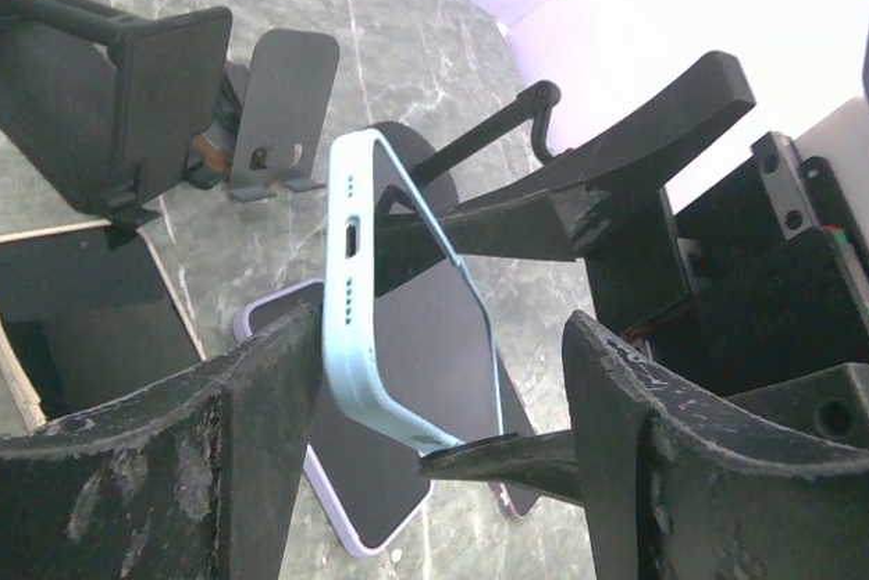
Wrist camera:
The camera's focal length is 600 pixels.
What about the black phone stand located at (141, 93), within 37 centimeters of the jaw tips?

Yes

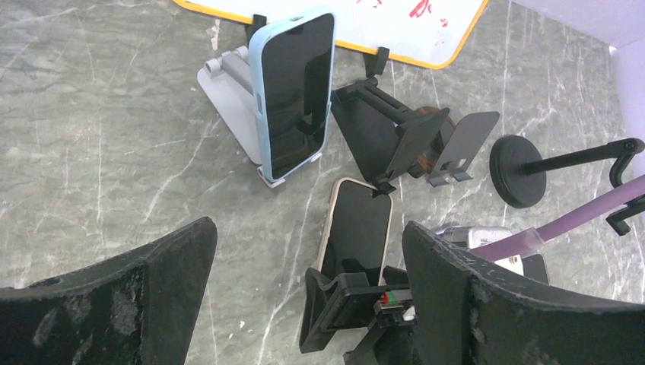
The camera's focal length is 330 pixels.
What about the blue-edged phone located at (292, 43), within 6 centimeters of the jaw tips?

No

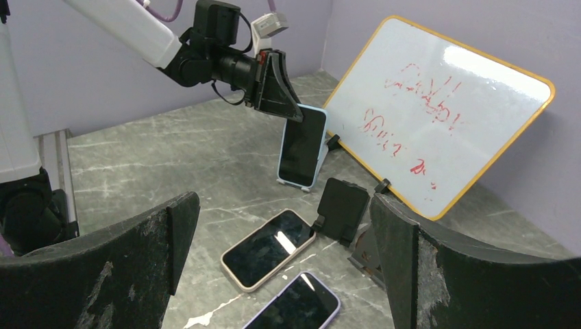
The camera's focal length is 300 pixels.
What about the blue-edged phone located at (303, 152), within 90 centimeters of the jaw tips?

Yes

